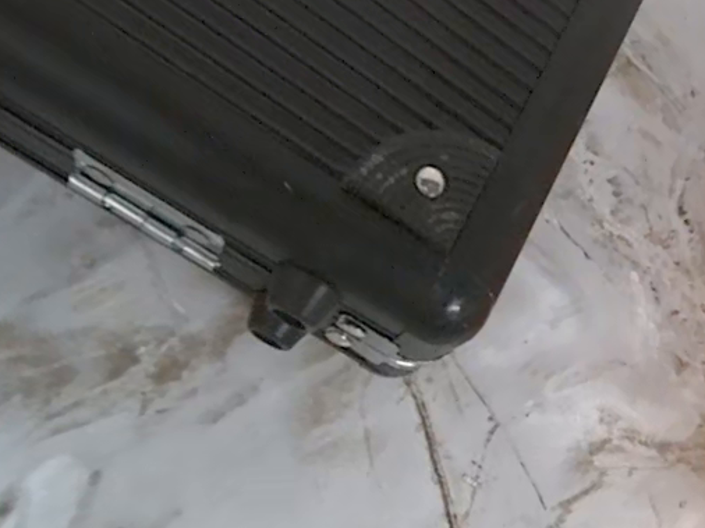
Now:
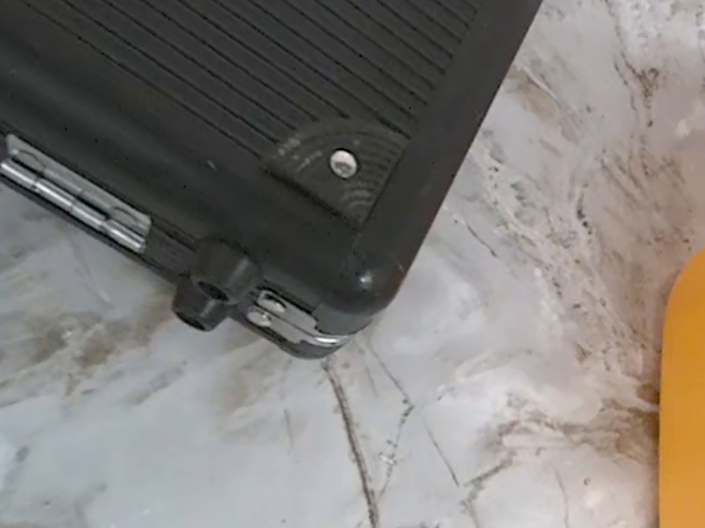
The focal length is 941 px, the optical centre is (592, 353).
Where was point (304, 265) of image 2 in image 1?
[387, 292]
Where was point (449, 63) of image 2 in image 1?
[546, 62]
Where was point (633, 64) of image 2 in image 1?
out of view
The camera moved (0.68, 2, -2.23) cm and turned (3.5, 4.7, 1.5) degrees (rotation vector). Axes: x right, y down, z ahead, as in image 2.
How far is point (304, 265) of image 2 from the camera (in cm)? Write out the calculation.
In image 1: (387, 292)
Lens distortion: small
With the camera's turn undone = (387, 292) rotated by (-3.5, -4.7, -1.5) degrees = (304, 355)
Parallax in y = 355 − 265 = 90 px
Pixels from centre = 355 − 353 = 2 px
Depth = (focal length × move down − pixels from centre × move ahead) ÷ parallax = (941 × 2 − 2 × (-2.23)) ÷ 90 = (1882 − (-4.46)) ÷ 90 = 1886.46 ÷ 90 = 21.0 cm
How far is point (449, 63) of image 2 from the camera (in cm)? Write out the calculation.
In image 1: (546, 62)
Lens distortion: small, but non-square pixels can throw off triangulation
Depth ≈ 23.1 cm
